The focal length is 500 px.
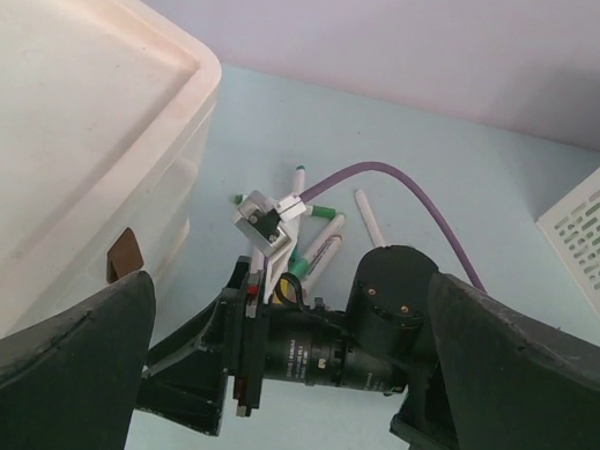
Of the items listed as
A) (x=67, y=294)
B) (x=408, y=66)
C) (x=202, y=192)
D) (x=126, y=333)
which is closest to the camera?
(x=126, y=333)

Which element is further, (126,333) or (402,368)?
(402,368)

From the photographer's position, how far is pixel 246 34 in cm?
68.3

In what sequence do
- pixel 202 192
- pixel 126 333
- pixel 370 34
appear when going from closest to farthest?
pixel 126 333, pixel 202 192, pixel 370 34

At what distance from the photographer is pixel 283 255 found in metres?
0.35

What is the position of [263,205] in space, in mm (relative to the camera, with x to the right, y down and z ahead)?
(-26, -13, 343)

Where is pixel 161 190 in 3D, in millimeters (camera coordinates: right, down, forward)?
(-78, -19, 279)

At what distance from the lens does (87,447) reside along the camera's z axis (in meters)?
0.10

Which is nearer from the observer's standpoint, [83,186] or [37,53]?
[83,186]

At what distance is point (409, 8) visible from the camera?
26.27 inches

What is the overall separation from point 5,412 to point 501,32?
0.77 m

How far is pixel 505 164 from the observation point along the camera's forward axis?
2.593 ft

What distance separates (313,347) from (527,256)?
0.47 m

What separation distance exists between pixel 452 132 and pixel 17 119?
0.67 meters

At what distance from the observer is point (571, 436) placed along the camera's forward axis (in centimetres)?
7.3

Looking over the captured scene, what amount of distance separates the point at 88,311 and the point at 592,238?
70.0 cm

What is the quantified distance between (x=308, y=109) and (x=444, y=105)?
0.24 metres

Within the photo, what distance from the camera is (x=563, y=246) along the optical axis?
0.70 meters

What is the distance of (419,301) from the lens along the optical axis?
0.31 meters

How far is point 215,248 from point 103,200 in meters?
0.30

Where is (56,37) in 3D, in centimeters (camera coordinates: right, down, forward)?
(-14.9, -11.4, 29.9)

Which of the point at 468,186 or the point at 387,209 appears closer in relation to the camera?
the point at 387,209

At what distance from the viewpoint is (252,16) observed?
2.175 ft
